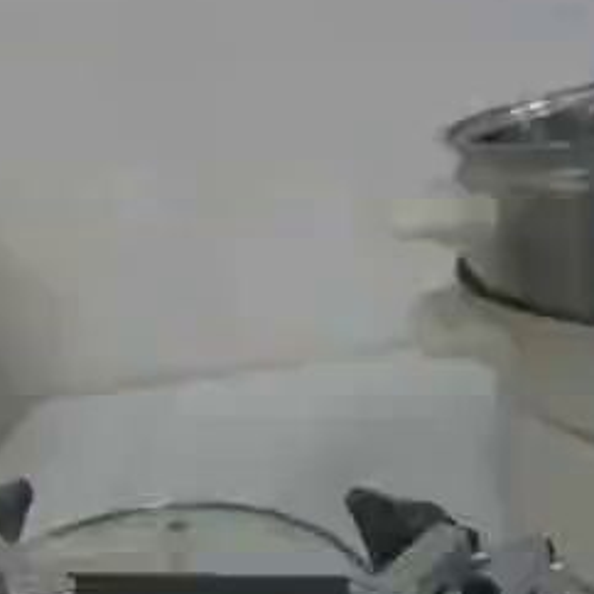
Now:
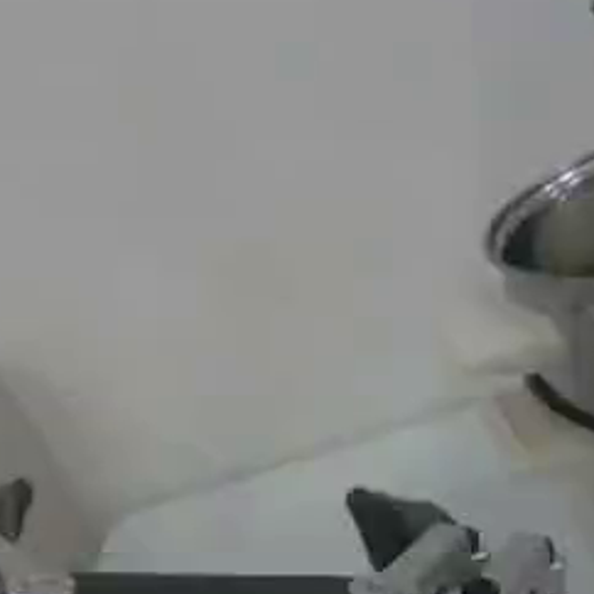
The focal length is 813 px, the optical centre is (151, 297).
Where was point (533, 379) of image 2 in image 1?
[462, 264]
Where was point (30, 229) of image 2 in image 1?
[5, 91]
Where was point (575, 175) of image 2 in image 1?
[545, 106]
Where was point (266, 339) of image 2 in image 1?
[216, 246]
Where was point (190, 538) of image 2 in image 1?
[105, 422]
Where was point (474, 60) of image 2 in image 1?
[472, 3]
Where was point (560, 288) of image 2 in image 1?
[510, 157]
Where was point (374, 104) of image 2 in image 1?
[367, 28]
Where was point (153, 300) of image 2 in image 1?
[114, 187]
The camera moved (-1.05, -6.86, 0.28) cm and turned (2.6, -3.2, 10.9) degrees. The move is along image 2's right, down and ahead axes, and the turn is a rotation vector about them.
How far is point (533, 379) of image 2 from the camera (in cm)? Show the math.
In image 1: (462, 264)
Lens distortion: small
Corrected for the turn = (462, 264) rotated by (-2.6, 3.2, -10.9) degrees = (505, 237)
Shift in y = 237 - 379 = -142 px
Pixels from centre = 237 - 297 = -60 px
Depth = (focal length * move down - pixels from centre * move ahead) / shift = (813 * (-6.86) - (-60) * 0.28) / (-142) = (-5577.18 - (-16.8)) / (-142) = -5560.38 / (-142) = 39.2 cm
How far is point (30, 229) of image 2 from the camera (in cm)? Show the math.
In image 1: (5, 91)
Lens distortion: small
Corrected for the turn = (5, 91) rotated by (-2.6, 3.2, -10.9) degrees = (20, 158)
Shift in y = 158 - 229 = -71 px
Pixels from centre = 158 - 297 = -139 px
Depth = (focal length * move down - pixels from centre * move ahead) / shift = (813 * (-6.86) - (-139) * 0.28) / (-71) = (-5577.18 - (-38.92)) / (-71) = -5538.26 / (-71) = 78.0 cm
